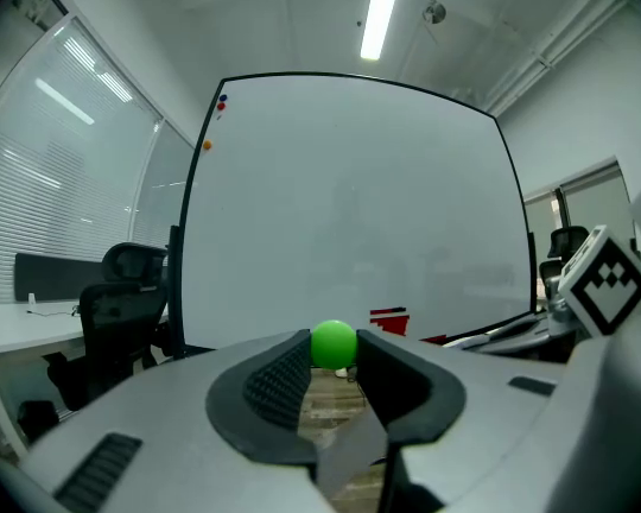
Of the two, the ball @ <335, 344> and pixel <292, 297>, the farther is pixel <292, 297>.
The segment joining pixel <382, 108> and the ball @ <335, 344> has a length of 66.7 cm.
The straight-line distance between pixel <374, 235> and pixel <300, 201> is 20.0 cm.
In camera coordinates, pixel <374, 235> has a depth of 42.5 cm.
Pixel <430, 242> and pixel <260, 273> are 44.0 cm apart.
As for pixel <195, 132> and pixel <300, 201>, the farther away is pixel <195, 132>.
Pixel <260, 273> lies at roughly 41.1 cm from the camera.
